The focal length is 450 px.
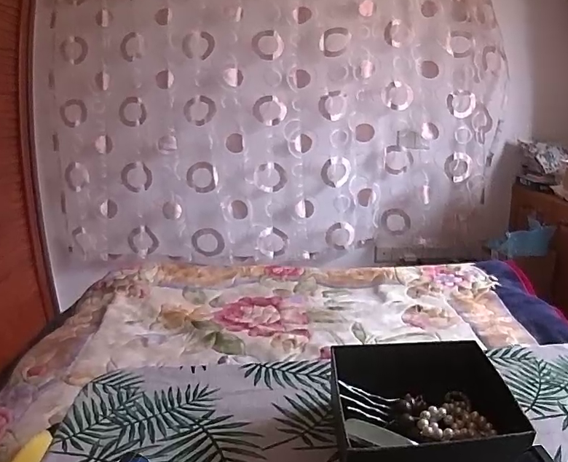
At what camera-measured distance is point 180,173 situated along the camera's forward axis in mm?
2137

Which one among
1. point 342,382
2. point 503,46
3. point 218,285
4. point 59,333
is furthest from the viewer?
point 503,46

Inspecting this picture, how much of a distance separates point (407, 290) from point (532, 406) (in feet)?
3.396

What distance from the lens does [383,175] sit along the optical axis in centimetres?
218.2

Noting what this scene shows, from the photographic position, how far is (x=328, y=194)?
7.209 feet

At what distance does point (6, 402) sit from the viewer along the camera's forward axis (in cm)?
72.6

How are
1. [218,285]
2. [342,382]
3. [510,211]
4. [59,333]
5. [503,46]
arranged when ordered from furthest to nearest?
[510,211]
[503,46]
[218,285]
[59,333]
[342,382]

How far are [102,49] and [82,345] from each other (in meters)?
1.599

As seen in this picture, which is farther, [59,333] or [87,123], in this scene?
[87,123]

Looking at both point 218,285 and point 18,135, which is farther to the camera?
point 218,285

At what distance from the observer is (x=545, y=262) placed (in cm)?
177.8

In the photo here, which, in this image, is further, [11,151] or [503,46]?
[503,46]

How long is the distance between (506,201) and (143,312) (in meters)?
1.934

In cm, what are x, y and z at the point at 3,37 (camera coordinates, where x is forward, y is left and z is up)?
(96.0, 75.8, 56.5)

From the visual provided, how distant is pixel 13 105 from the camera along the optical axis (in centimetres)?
106.4

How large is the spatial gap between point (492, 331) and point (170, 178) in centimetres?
162.6

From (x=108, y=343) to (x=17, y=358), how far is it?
0.294 m

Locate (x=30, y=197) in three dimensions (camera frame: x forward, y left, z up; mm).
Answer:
(1166, 742, 135)

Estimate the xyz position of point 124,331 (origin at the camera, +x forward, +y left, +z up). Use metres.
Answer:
(1.061, 0.407, -0.237)

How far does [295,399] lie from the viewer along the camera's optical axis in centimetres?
37.9

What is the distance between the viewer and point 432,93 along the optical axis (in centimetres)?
207.1

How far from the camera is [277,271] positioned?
1.504 meters

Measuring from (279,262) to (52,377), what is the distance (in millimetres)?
1539
